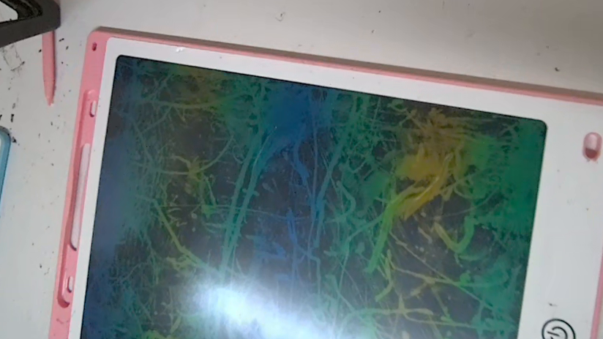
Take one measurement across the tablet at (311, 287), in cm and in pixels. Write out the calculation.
Real span: about 27.8 cm
Endpoints: (63, 252), (593, 327)
Span in the image = sqrt((593 - 63)^2 + (327 - 252)^2) = 535 px
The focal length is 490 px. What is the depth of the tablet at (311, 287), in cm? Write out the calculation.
Depth = focal length * real span / span in the image = 490 * 27.8 / 535 = 25.5 cm
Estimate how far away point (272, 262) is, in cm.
25.1
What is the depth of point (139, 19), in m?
0.287
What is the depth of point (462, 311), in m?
0.222
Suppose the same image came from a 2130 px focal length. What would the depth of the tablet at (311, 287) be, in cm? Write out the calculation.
Depth = focal length * real span / span in the image = 2130 * 27.8 / 535 = 110.7 cm
